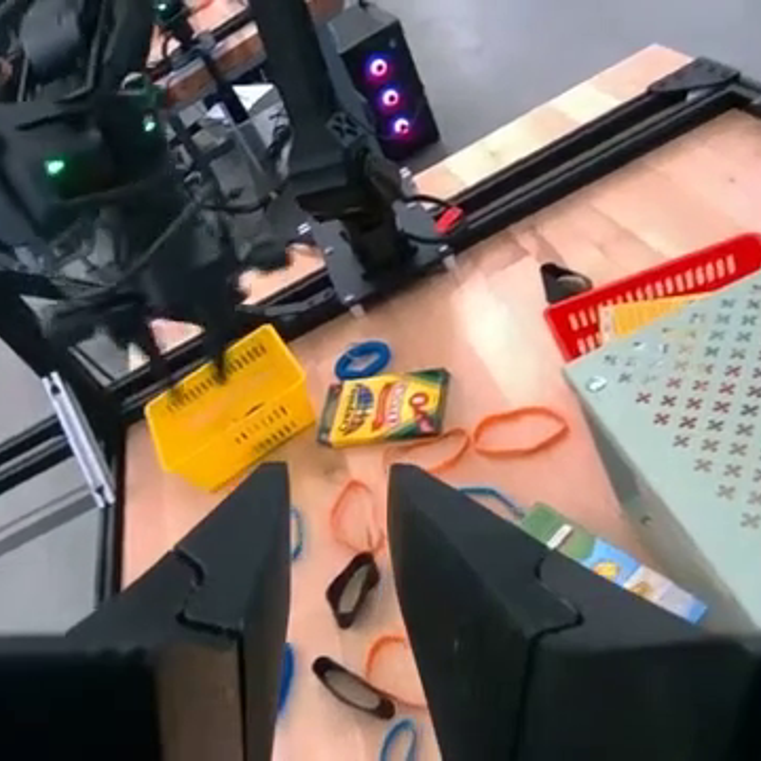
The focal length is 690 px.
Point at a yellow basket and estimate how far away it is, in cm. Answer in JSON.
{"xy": [239, 432], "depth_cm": 62.3}
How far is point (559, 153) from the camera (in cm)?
72.4
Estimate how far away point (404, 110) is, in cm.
254.1
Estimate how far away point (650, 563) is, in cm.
41.8
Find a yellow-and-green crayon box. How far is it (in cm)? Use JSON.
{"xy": [385, 409], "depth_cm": 59.8}
